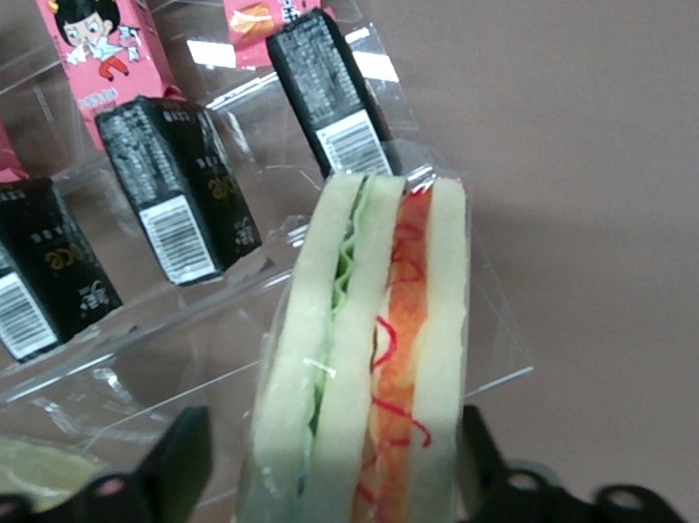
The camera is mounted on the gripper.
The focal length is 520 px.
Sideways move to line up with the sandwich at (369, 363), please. Right: 1.0 cm
